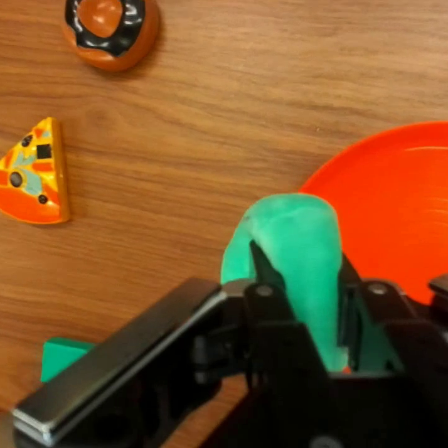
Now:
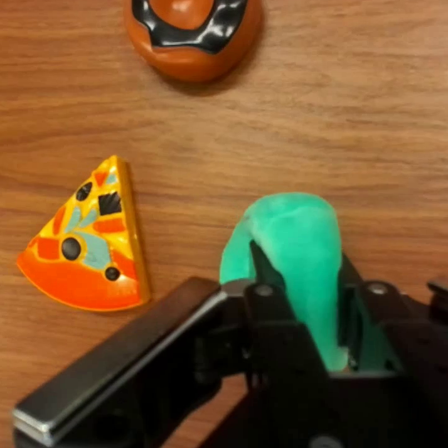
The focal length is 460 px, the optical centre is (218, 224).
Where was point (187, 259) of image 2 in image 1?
[96, 195]
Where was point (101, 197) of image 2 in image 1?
[38, 146]
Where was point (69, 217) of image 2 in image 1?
[16, 157]
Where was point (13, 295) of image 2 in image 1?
out of view
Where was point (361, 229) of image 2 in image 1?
[209, 187]
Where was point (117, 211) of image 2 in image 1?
[49, 157]
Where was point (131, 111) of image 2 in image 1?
[65, 84]
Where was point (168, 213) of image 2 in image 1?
[86, 161]
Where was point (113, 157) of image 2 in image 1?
[49, 119]
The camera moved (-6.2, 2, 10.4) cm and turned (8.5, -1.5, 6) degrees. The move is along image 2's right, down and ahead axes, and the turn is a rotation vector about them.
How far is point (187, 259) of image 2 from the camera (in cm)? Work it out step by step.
Match in image 1: (96, 195)
Lens distortion: small
With the camera's turn undone = (96, 195) rotated by (-8.5, 1.5, -6) degrees = (110, 275)
Parallax in x = 110 - 187 = -77 px
Pixels from centre = 110 - 218 = -108 px
Depth = (focal length * move right - pixels from centre * move ahead) / parallax = (460 * (-6.2) - (-108) * 10.4) / (-77) = (-2852 - (-1123.2)) / (-77) = -1728.8 / (-77) = 22.5 cm
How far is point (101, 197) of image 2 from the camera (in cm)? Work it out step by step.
Match in image 1: (38, 146)
Lens distortion: small
With the camera's turn undone = (38, 146) rotated by (-8.5, 1.5, -6) degrees = (50, 233)
Parallax in x = 50 - 101 = -51 px
Pixels from centre = 50 - 218 = -168 px
Depth = (focal length * move right - pixels from centre * move ahead) / parallax = (460 * (-6.2) - (-168) * 10.4) / (-51) = (-2852 - (-1747.2)) / (-51) = -1104.8 / (-51) = 21.7 cm
